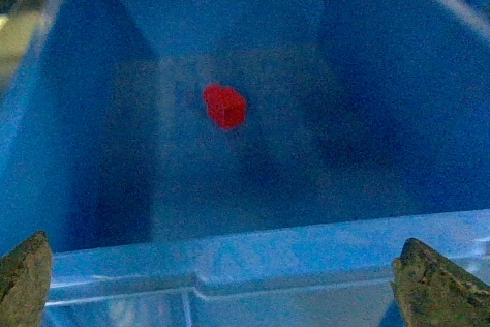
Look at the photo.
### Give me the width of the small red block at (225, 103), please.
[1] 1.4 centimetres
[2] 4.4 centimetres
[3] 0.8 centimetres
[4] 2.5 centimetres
[2] 4.4 centimetres

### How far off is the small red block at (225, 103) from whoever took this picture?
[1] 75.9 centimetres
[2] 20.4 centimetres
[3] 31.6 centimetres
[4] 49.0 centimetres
[4] 49.0 centimetres

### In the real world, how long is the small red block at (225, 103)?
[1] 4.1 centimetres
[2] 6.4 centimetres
[2] 6.4 centimetres

